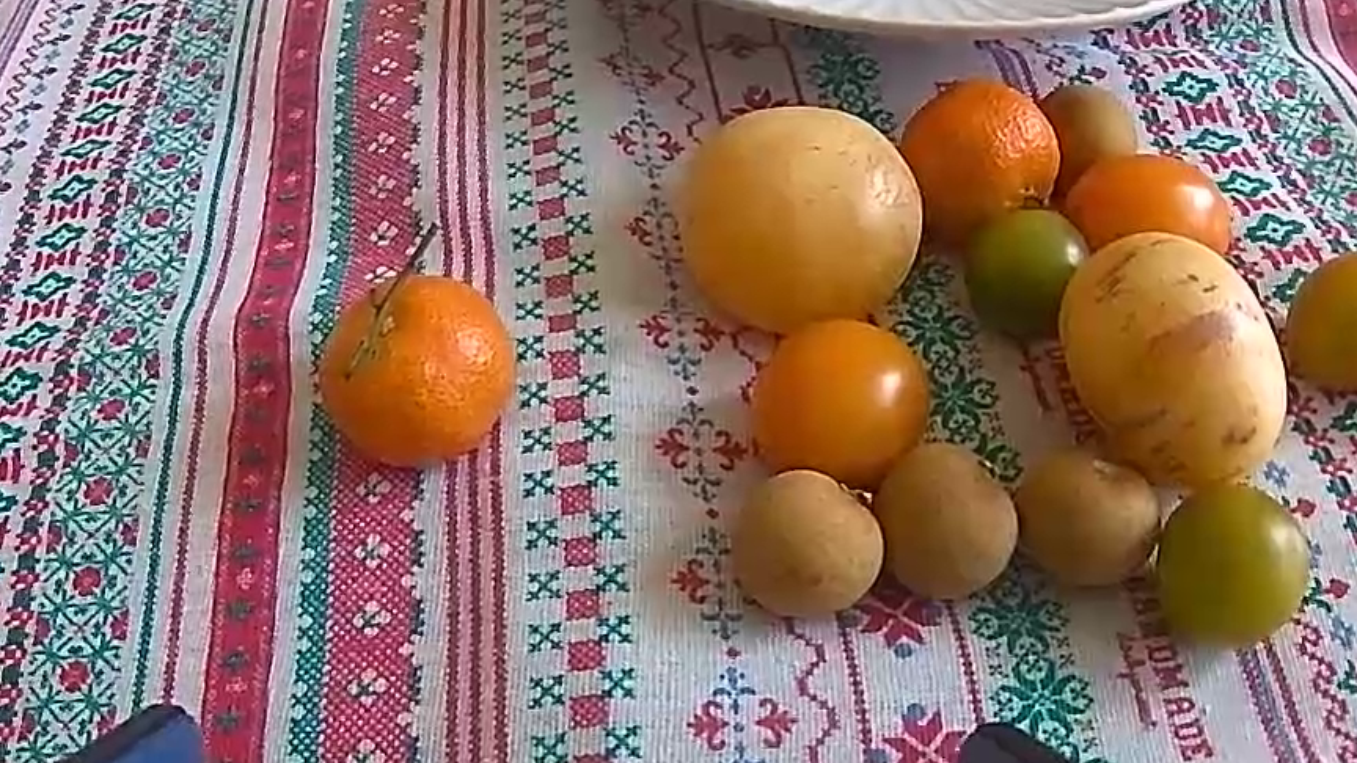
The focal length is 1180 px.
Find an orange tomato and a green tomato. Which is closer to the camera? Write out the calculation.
Orange tomato: at (837, 405), depth ≈ 20.7 cm
Green tomato: at (1230, 554), depth ≈ 18.1 cm
Depths: 18.1 < 20.7
Answer: green tomato
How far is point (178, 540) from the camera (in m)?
0.234
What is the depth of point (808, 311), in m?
0.230
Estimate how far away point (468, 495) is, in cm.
23.1
